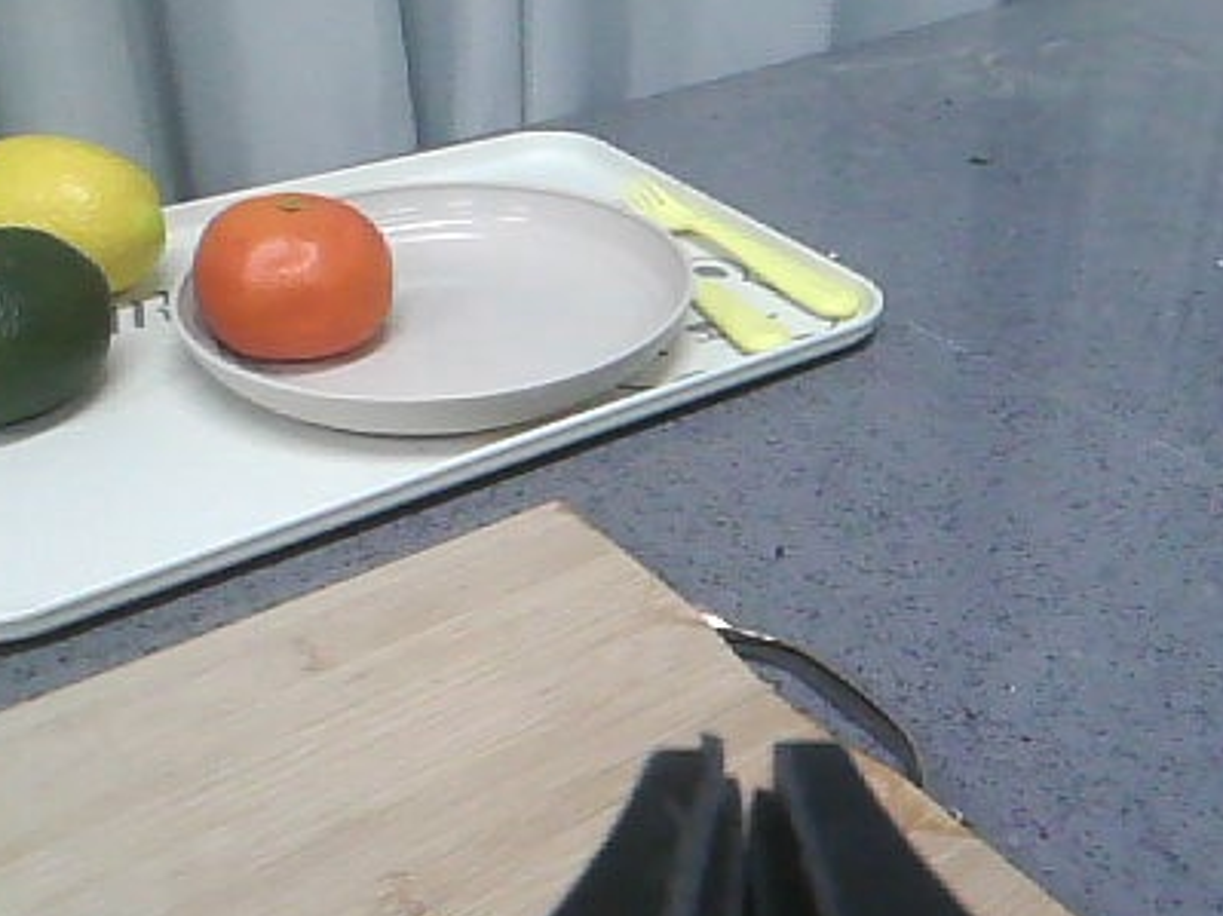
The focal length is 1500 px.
width (the orange seen at column 295, row 268) (inches): 2.7
depth order the plate seen at column 534, row 298 vs the orange seen at column 295, row 268 - farther: plate
the orange seen at column 295, row 268 to the plate seen at column 534, row 298 straight line (inches): 4.6
